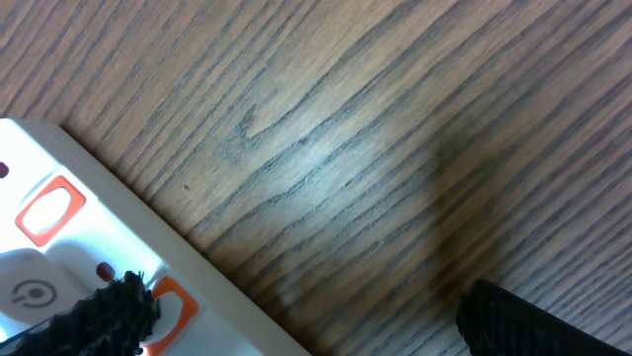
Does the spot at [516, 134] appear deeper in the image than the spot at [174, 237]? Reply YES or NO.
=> NO
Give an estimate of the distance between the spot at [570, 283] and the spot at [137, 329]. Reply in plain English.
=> Close to 12.7 centimeters.
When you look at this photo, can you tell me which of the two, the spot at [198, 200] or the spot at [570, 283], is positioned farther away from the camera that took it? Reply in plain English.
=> The spot at [198, 200] sits farther back.
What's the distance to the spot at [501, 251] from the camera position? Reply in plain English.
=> That's 10.0 centimeters.
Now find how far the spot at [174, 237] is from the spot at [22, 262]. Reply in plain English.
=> Best guess: 4.3 centimeters.
